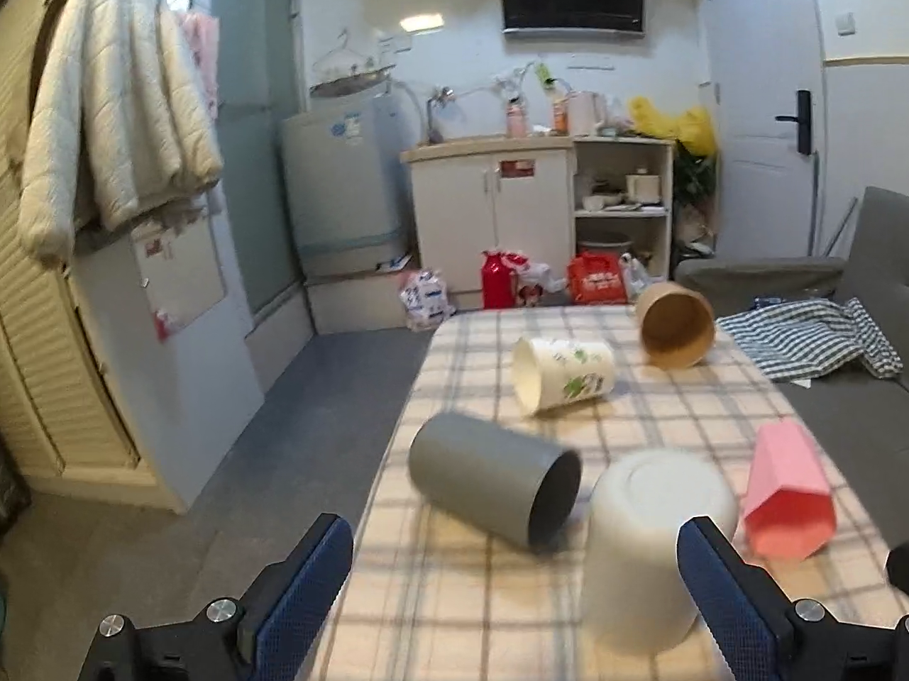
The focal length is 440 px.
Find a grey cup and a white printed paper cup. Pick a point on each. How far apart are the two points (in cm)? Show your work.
Grey cup: at (508, 482), depth ≈ 24.9 cm
White printed paper cup: at (551, 373), depth ≈ 37.7 cm
Offset in the image plane ≈ 7.9 cm
Depth offset = 37.7 − 24.9 = 12.8 cm
Total distance = √(offset in the image plane² + depth offset²) = √(7.9² + 12.8²) = 15.0 cm
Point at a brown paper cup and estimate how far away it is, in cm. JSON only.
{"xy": [673, 316], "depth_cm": 49.8}
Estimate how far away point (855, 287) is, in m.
0.91
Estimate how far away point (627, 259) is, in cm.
184.7
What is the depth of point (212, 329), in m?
1.17
